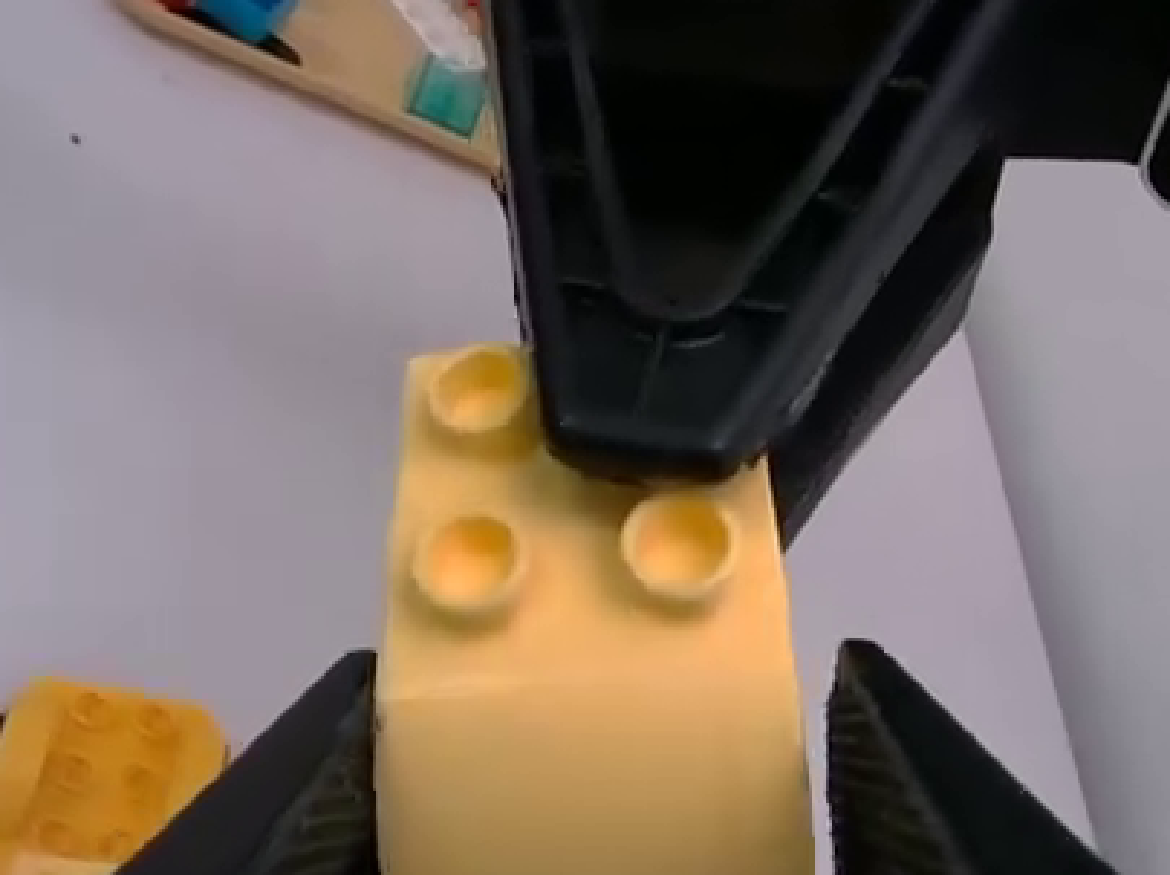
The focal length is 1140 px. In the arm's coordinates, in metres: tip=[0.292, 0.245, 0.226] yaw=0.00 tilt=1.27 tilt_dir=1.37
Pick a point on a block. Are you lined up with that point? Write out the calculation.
Block: pixel (590, 743)
Going straight down, the gripper lands at: (618, 711)
Offset right in the image ≈ -0.006 m
Offset up in the image ≈ -0.006 m
Image right, in the arm's axes = (cos(yaw), sin(yaw)) = (cos(0.00), sin(0.00)) = (1.000, 0.000)
Image up, in the arm's axes = (-sin(yaw), cos(yaw)) = (0.000, 1.000)
Move = offset right * image right + offset up * image up = -0.006 * (1.000, 0.000) + (-0.006) * (0.000, 1.000) = (-0.006, -0.006) m
New position = tip + move = (0.292, 0.245) + (-0.006, -0.006) = (0.286, 0.239) m
Length of the move = sqrt((-0.006)^2 + (-0.006)^2) = 0.008 m
Lined up (within 0.02 m)? 0.008 < 0.02, so yes
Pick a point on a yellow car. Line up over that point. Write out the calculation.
Yellow car: pixel (82, 772)
Going straight down, the gripper lands at: (618, 711)
Offset right in the image ≈ -0.013 m
Offset up in the image ≈ 0.069 m, after correcting for the viewing angle (in raw pixels, the point is below the landing spot)
Image right, in the arm's axes = (cos(yaw), sin(yaw)) = (cos(0.00), sin(0.00)) = (1.000, 0.000)
Image up, in the arm's axes = (-sin(yaw), cos(yaw)) = (0.000, 1.000)
Move = offset right * image right + offset up * image up = -0.013 * (1.000, 0.000) + 0.069 * (0.000, 1.000) = (-0.013, 0.069) m
New position = tip + move = (0.292, 0.245) + (-0.013, 0.069) = (0.279, 0.314) m
Length of the move = sqrt((-0.013)^2 + 0.069^2) = 0.070 m
Lined up to begin with (within 0.02 m)? 0.070 >= 0.02, so no
